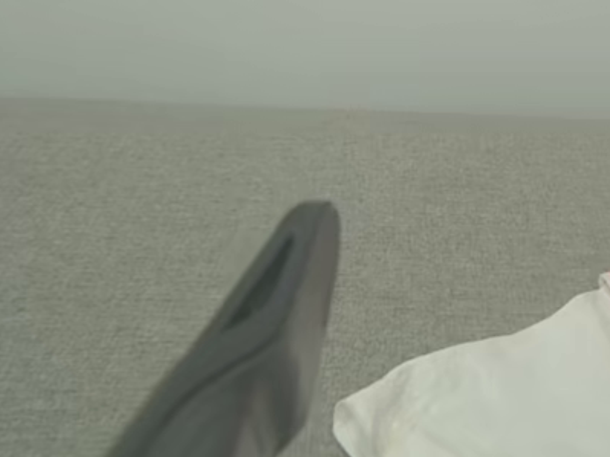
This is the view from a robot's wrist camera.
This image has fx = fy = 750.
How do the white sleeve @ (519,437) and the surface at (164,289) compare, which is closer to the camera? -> the white sleeve @ (519,437)
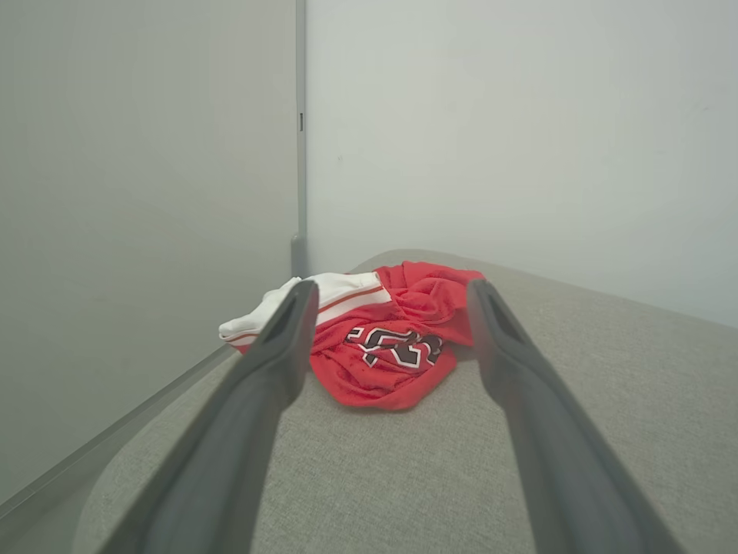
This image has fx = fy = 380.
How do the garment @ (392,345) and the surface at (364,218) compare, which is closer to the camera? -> the garment @ (392,345)
